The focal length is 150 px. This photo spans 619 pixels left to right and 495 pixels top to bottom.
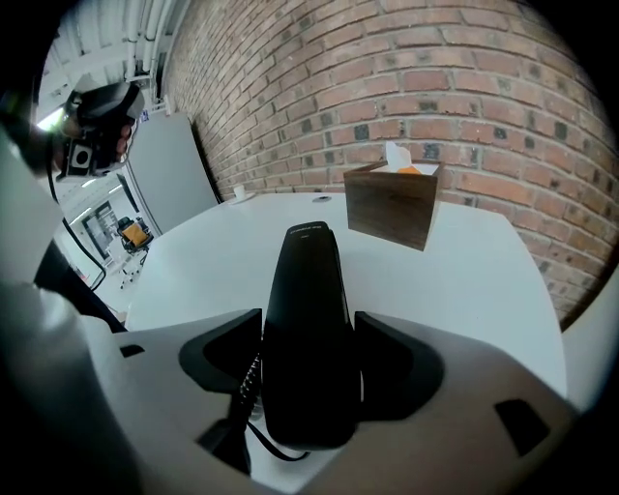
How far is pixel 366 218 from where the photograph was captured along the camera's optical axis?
0.22 meters

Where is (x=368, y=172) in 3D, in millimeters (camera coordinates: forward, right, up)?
(174, 81, 93)

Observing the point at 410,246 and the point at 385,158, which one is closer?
the point at 410,246

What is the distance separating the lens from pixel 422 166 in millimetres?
242

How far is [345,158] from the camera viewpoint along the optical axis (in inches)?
15.82

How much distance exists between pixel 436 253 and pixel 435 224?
87mm

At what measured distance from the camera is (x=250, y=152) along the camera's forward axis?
24.98 inches

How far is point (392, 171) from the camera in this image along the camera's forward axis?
0.581ft

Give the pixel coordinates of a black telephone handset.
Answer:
(308, 319)

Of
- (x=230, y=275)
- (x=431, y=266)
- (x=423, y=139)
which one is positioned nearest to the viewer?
(x=431, y=266)

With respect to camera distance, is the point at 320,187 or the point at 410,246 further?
the point at 320,187

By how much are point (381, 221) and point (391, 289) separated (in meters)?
0.10

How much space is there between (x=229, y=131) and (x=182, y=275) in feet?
2.63

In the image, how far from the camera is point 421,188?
0.444 ft

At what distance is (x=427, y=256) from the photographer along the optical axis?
0.541 ft

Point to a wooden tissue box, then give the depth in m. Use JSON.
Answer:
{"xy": [392, 204], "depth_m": 0.173}

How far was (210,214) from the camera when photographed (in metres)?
0.68

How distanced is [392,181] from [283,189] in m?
0.56

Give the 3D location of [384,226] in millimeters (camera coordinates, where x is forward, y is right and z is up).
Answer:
(199, 114, 23)
